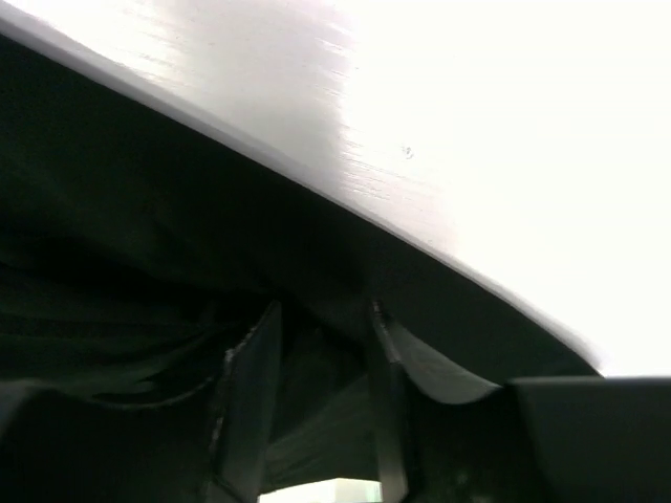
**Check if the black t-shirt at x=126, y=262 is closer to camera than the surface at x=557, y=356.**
yes

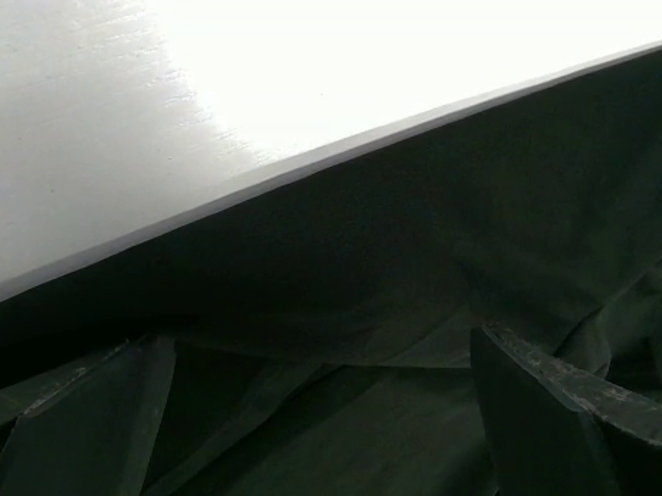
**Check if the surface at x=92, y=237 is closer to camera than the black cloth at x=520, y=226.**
yes

